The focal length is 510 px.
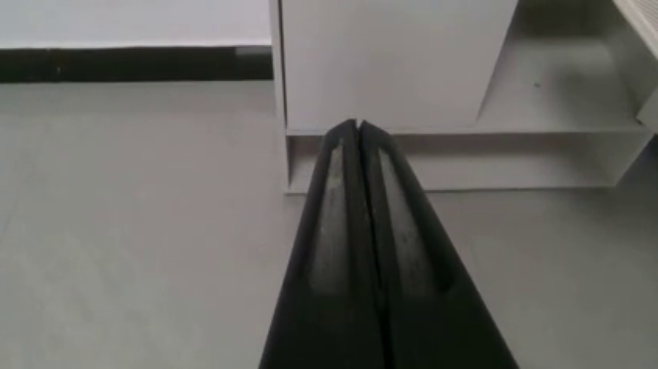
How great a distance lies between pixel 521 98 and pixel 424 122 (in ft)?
0.47

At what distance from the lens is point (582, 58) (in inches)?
26.72

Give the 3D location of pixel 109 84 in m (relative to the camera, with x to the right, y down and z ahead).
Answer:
(-0.351, -0.159, 0.788)

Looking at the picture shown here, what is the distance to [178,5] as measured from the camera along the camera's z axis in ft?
2.31

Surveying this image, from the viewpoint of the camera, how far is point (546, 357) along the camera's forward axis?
0.59 metres

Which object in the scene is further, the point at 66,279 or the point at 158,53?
the point at 158,53

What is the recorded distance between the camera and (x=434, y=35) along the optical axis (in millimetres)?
487

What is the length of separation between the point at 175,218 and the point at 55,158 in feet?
0.69

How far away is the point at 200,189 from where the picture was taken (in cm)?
69.0

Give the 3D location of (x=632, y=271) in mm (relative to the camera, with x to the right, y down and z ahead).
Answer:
(384, 111, 657)

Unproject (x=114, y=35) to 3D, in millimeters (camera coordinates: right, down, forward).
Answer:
(-321, -223, 731)

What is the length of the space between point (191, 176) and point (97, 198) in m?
0.13

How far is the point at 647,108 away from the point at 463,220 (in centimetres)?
25.4

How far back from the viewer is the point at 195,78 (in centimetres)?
79.2

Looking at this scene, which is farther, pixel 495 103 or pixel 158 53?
pixel 158 53

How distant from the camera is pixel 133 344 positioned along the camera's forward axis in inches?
22.46

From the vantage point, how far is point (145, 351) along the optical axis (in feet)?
1.86

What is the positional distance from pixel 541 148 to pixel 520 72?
12.9 centimetres

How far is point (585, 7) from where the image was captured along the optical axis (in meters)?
0.72

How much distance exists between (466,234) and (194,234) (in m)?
0.35
